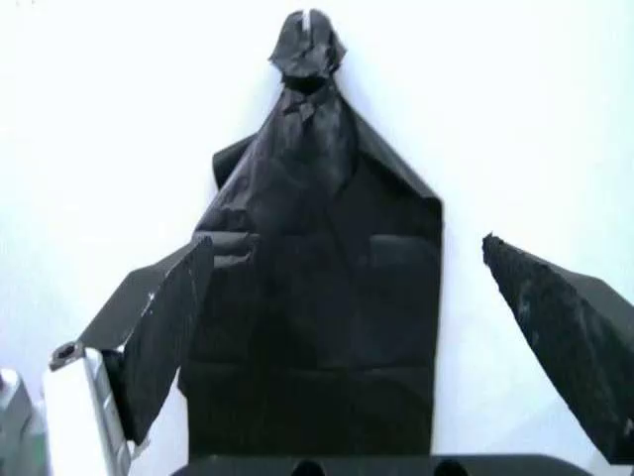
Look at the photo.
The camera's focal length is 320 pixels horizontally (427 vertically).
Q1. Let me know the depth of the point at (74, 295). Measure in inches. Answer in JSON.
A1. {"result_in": 18.5}

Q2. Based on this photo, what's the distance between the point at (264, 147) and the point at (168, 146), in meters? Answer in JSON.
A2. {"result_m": 0.134}

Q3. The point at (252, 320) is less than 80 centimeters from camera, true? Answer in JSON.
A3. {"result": true}

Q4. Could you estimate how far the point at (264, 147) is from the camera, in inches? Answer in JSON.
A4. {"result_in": 14.2}

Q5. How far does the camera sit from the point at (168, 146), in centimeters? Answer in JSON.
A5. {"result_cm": 40.3}

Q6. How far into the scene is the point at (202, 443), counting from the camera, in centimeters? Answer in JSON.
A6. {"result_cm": 40.2}

